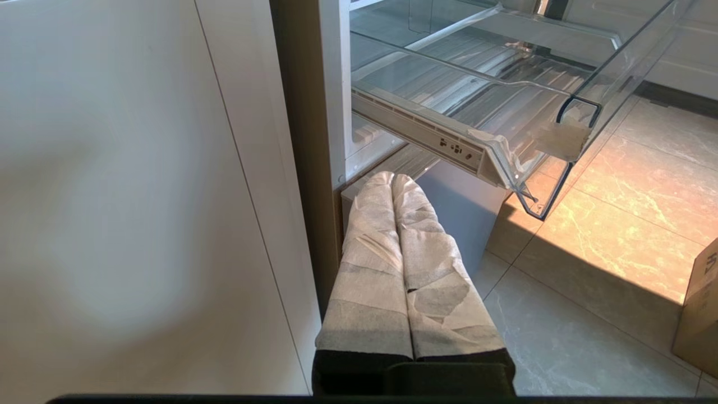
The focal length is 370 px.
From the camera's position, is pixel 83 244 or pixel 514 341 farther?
pixel 514 341

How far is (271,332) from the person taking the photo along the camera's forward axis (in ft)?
1.906

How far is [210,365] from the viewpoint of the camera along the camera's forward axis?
49.2 cm

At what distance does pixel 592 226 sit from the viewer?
1490 millimetres

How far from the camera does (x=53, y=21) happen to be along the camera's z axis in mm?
210

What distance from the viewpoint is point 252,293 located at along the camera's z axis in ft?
1.616

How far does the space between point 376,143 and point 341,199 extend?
3.69 inches

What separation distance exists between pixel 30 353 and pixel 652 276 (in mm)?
1698

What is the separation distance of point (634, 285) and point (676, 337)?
7.77 inches

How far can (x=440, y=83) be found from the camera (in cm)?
59.9

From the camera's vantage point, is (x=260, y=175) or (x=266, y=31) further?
(x=260, y=175)

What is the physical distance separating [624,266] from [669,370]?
37.5cm

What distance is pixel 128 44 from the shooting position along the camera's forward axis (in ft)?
0.796

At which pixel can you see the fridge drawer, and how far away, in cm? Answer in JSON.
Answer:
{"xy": [583, 95], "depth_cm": 29.5}

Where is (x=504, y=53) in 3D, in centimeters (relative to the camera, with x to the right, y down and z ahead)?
(28.6, -29.7, 71.9)

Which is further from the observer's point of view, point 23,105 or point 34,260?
point 34,260

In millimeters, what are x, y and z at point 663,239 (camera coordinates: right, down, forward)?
(1218, 143, 1449)

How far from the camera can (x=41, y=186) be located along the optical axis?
244 mm
